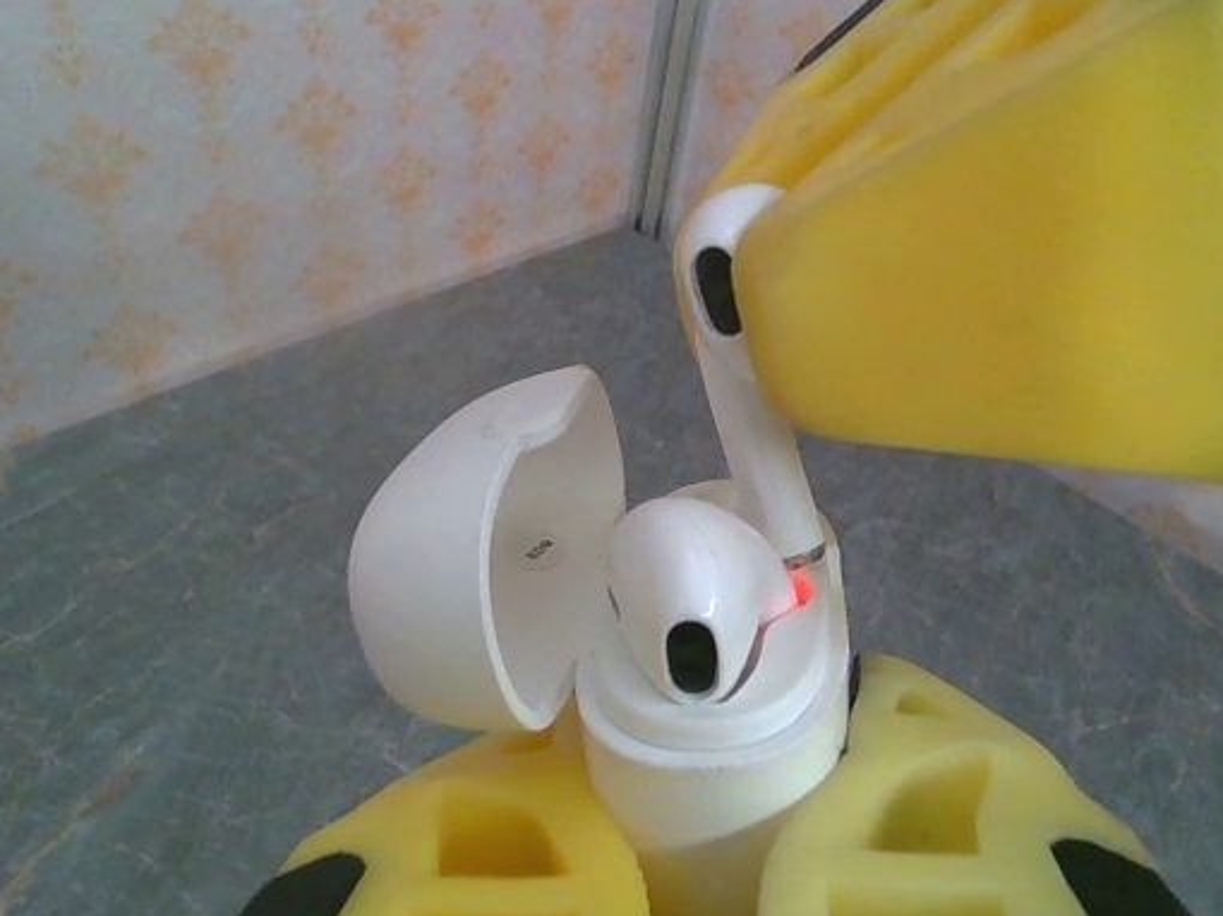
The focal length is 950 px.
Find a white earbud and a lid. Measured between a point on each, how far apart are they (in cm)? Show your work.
White earbud: at (696, 579), depth ≈ 7.1 cm
Lid: at (478, 595), depth ≈ 7.6 cm
Difference in the image plane ≈ 1.8 cm
Depth difference = 7.6 − 7.1 = 0.5 cm
Straight-line distance = √(difference in the image plane² + depth difference²) = √(1.8² + 0.5²) = 1.9 cm
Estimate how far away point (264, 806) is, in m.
0.42
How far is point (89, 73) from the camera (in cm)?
51.5
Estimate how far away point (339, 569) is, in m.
0.54
